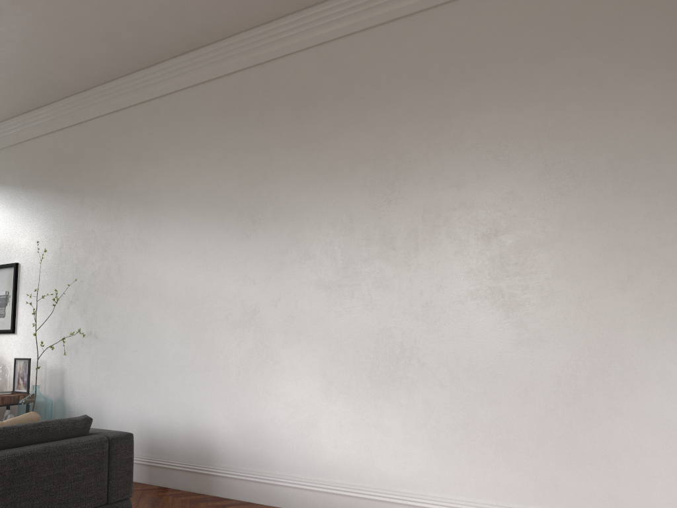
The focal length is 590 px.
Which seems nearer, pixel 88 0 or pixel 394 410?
pixel 394 410

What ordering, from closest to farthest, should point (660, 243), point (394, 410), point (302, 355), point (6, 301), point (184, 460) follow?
1. point (660, 243)
2. point (394, 410)
3. point (302, 355)
4. point (184, 460)
5. point (6, 301)

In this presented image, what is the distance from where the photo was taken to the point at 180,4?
4.77 metres

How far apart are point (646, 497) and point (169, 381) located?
3.85m

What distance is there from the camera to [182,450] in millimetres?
5154

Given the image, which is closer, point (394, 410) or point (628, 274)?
point (628, 274)

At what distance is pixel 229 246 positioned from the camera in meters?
5.08

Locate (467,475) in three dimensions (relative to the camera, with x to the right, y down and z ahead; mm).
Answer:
(836, 1347, 3791)

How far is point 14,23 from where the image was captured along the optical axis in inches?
197

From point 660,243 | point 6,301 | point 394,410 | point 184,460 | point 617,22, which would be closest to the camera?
point 660,243

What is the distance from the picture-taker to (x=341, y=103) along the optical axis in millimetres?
4591

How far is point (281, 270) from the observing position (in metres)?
4.75

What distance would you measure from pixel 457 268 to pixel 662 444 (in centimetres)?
156

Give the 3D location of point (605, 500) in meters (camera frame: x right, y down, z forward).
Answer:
(1.53, 1.34, 3.36)

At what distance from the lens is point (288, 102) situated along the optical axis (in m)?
4.88

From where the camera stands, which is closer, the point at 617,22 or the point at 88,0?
the point at 617,22

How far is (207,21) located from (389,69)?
1.75 meters

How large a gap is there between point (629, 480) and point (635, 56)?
8.09ft

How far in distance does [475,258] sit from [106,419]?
3.98 metres

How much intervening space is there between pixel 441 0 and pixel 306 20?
1.19 meters

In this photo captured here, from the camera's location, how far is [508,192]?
12.5ft

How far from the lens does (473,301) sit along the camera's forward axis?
388 centimetres

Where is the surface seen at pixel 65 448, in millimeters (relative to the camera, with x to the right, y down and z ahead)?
(-1740, 1158, 3731)
